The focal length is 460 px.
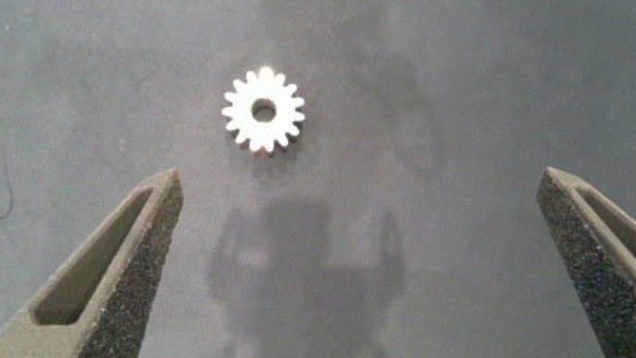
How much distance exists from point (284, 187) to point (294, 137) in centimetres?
3.6

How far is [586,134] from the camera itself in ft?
1.106

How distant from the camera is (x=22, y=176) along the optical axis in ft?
0.977

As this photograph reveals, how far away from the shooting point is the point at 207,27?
0.313 meters

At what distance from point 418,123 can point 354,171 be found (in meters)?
0.056

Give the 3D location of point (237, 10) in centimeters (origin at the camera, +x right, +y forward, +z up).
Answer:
(-5.4, 31.5, 11.2)

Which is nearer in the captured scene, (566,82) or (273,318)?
(273,318)

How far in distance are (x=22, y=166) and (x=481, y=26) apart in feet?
1.062

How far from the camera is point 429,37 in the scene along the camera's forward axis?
1.075ft

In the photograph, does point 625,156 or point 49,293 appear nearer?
point 49,293

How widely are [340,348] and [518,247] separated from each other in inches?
5.76

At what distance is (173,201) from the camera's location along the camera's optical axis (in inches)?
4.81

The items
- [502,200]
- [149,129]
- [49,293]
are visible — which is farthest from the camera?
[502,200]

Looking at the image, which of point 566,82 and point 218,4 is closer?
point 218,4

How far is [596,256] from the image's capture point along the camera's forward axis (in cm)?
9.8

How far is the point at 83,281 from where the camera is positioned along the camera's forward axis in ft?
0.283

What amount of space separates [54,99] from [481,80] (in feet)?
0.943

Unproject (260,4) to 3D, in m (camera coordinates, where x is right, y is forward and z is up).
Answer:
(-0.039, 0.317, 0.116)

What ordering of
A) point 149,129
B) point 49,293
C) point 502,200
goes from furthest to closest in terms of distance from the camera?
point 502,200
point 149,129
point 49,293

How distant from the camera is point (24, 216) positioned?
0.297m

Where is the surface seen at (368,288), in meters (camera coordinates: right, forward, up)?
(0.035, 0.318, -0.076)

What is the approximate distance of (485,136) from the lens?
329mm

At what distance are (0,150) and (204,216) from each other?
13.6 cm
